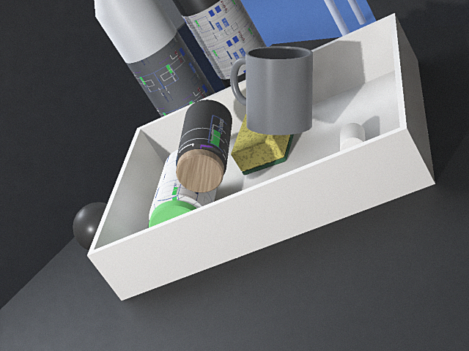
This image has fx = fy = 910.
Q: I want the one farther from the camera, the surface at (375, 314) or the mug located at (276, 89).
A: The mug located at (276, 89) is further.
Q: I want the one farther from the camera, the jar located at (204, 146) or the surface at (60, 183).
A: The surface at (60, 183) is further.
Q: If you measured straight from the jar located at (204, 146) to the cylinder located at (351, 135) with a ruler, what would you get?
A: Close to 17.3 centimeters.
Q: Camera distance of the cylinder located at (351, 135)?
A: 106.8 centimeters, roughly.
